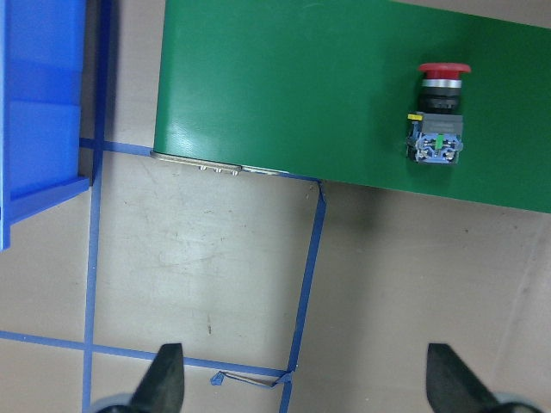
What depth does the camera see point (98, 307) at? ~459 mm
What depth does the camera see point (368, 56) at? ~326 mm
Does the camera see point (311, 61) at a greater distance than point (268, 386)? no
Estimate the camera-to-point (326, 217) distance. ~432 mm
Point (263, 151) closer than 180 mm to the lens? no
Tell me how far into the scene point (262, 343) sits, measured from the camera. ~469 mm
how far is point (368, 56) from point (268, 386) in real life ~385 mm
